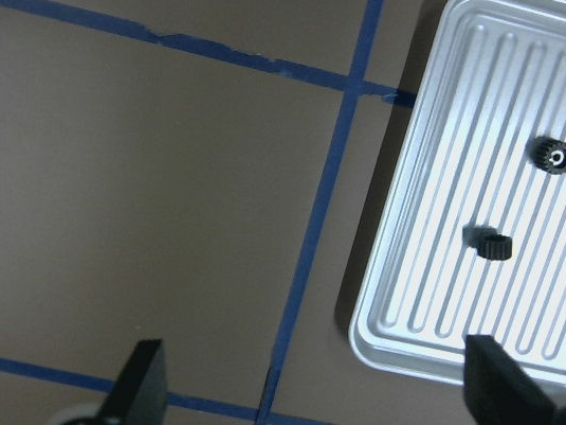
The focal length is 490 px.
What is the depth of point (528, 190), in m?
0.328
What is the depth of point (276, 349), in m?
0.346
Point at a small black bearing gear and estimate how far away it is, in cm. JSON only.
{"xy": [553, 155], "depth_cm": 31.8}
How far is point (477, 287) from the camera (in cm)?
34.0
